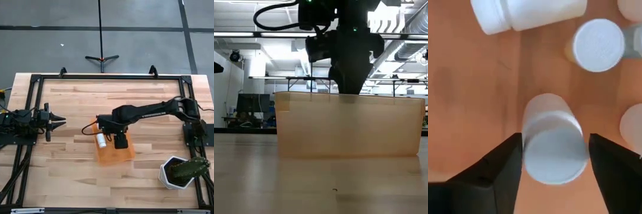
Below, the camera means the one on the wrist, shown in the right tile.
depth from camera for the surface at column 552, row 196 0.182 m.
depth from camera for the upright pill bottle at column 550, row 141 0.092 m.
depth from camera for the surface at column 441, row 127 0.168 m.
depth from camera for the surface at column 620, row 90 0.156 m.
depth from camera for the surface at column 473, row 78 0.157 m.
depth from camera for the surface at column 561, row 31 0.147 m.
